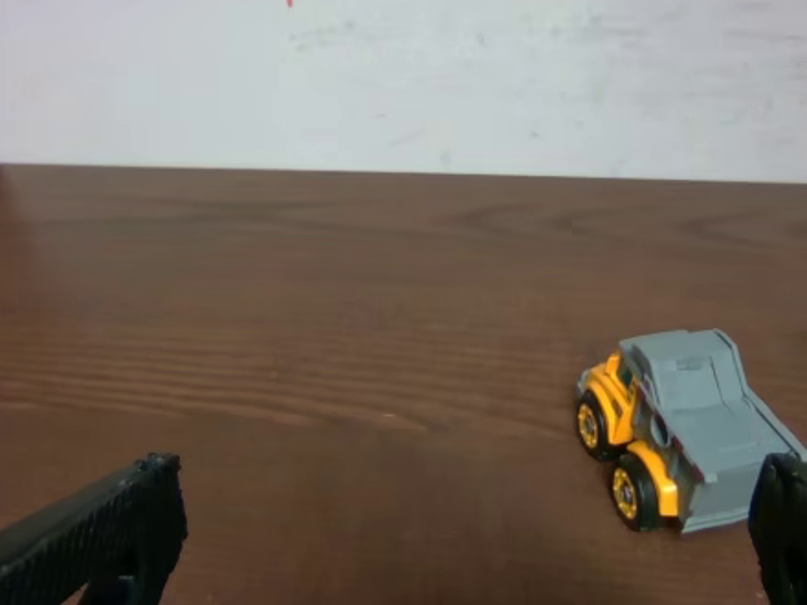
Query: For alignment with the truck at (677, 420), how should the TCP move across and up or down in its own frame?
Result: 91 millimetres right, then 90 millimetres down.
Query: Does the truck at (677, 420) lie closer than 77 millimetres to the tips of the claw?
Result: No.
